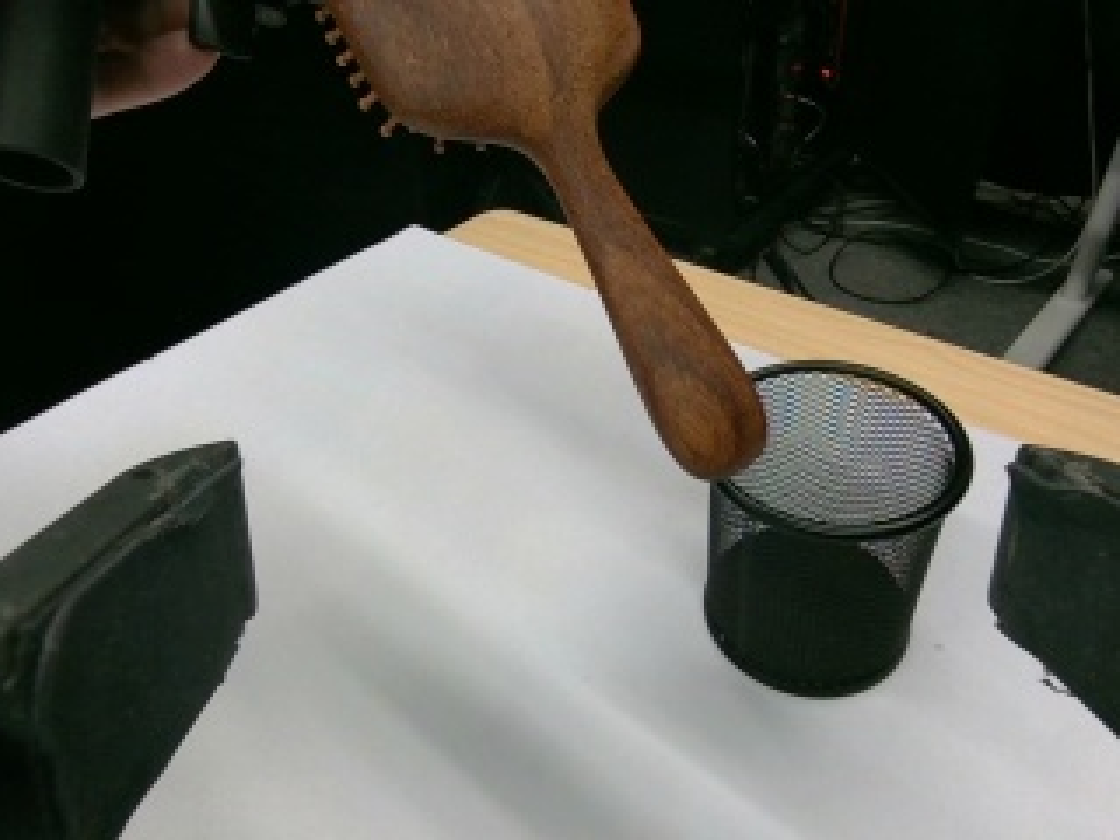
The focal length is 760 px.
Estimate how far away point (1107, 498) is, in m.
0.073
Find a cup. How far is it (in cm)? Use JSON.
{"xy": [782, 544], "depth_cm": 24.7}
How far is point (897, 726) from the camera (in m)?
0.280
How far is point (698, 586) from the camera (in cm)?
33.9
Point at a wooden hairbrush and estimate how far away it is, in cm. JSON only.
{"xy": [488, 71], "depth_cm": 19.7}
